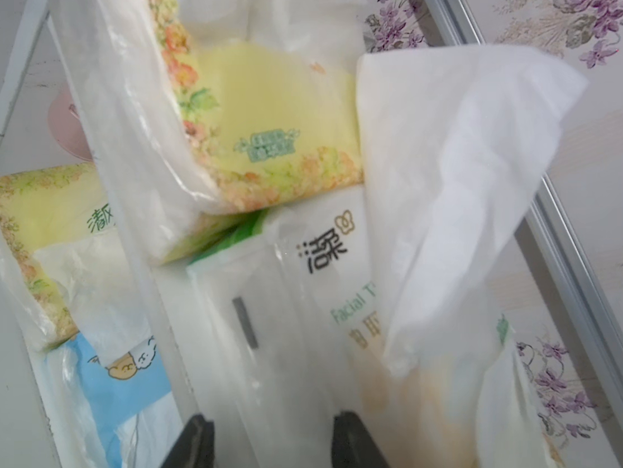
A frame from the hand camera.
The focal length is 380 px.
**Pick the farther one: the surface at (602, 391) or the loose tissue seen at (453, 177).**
the surface at (602, 391)

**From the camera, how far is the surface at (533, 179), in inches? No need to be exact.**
4 inches

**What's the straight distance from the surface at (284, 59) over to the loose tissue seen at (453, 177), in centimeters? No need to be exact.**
6 centimeters

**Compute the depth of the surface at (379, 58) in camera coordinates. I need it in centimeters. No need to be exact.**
12 centimeters

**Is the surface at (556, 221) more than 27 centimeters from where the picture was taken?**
yes

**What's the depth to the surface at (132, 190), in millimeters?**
101 millimeters

